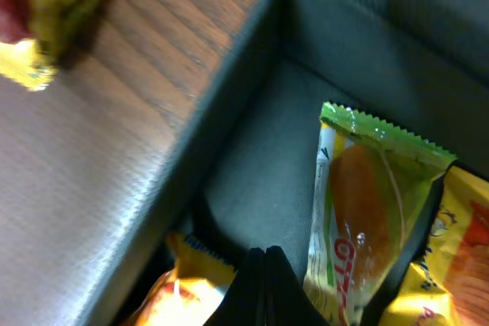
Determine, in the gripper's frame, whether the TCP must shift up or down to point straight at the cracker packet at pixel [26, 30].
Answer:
up
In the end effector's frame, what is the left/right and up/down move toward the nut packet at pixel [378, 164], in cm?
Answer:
4.8 centimetres to the right, 2.1 centimetres up
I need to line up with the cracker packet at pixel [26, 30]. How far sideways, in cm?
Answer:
8.6 centimetres to the left
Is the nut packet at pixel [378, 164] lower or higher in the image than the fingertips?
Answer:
higher
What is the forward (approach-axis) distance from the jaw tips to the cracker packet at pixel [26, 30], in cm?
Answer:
approx. 4.4 centimetres
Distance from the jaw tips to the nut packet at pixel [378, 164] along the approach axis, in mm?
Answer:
approx. 36 millimetres
